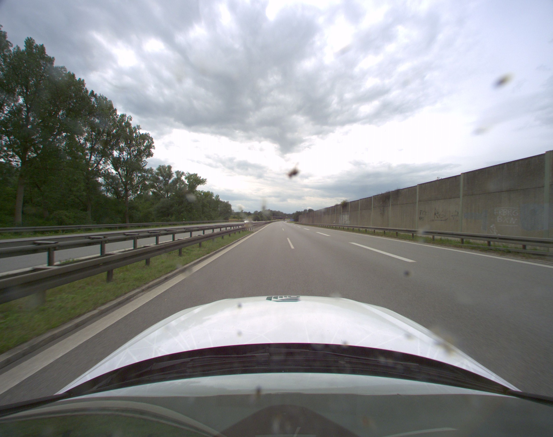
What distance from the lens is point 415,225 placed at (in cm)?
1696

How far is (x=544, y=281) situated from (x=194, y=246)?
11.5m

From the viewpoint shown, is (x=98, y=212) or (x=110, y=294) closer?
(x=110, y=294)

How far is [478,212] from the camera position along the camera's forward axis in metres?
11.6

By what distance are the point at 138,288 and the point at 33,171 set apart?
1815 inches

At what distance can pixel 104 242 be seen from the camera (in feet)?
19.8

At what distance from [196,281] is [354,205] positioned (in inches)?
1128

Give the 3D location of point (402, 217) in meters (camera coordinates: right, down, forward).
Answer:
(11.06, 0.03, 18.78)

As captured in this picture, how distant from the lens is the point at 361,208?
2793 cm

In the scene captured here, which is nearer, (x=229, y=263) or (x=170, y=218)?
(x=229, y=263)

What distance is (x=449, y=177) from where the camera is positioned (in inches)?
532

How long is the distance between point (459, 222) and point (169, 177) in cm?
8546

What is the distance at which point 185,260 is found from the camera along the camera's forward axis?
7154 mm

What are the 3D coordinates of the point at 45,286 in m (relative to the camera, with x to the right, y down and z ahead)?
(-3.38, 0.99, 2.99)

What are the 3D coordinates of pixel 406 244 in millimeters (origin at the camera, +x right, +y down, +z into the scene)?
(7415, 1585, 12123)

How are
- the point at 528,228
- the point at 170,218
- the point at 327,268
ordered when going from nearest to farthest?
the point at 327,268 → the point at 528,228 → the point at 170,218

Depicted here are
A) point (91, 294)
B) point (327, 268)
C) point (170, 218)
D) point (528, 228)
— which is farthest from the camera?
point (170, 218)

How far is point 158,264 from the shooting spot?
6319mm

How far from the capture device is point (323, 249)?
10.3 meters

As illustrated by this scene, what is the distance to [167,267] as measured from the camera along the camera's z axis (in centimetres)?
613

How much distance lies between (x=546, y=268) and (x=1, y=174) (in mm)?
53033

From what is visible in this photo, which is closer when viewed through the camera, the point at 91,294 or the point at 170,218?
the point at 91,294

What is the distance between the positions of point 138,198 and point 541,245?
7106cm
